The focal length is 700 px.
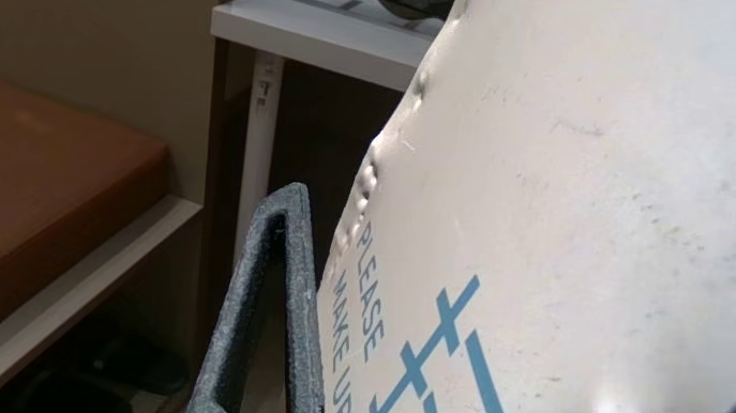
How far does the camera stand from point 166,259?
1097 mm

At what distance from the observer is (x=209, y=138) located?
96.9 centimetres

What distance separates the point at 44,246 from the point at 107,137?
237 mm

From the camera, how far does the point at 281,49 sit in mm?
852

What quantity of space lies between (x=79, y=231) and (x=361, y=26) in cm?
43.1

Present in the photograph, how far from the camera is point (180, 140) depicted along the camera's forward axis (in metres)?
0.98

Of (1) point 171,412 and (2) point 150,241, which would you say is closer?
(2) point 150,241

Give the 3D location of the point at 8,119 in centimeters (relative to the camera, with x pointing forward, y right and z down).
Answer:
(93.7, -50.6, -12.3)

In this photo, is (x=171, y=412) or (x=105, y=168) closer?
(x=105, y=168)

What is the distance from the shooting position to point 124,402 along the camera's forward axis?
42.46 inches

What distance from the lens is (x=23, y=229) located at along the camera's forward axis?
74.1cm

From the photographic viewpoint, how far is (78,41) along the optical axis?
0.96 metres

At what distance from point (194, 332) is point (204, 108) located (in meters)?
0.41

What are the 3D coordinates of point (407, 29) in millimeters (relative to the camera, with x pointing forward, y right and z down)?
(914, 46, -224)

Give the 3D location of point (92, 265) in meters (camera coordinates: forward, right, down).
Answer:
(0.846, -0.347, 0.075)

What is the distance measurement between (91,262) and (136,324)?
0.38 m

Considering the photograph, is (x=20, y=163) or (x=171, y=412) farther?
(x=171, y=412)

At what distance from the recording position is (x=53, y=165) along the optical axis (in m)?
0.86

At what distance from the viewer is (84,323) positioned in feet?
3.87

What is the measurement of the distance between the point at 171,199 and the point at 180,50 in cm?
22.7

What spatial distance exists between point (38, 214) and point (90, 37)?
307mm
